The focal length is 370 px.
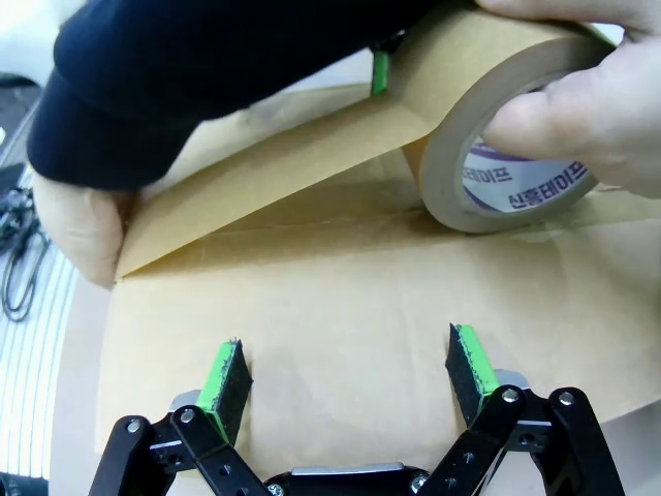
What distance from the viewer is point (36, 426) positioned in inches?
14.95

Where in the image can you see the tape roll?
(446, 161)

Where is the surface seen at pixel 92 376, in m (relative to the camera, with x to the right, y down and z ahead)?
(-0.210, 0.106, 0.271)

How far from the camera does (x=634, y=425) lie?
0.629 feet

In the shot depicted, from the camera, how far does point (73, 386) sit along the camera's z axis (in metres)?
0.27

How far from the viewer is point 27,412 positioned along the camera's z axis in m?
0.39

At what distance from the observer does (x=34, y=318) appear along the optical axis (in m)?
0.47

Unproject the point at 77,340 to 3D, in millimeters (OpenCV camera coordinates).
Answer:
(-239, 80, 292)

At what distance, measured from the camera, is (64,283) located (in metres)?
0.50

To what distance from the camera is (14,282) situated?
516 mm

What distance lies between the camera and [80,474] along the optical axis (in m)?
0.22
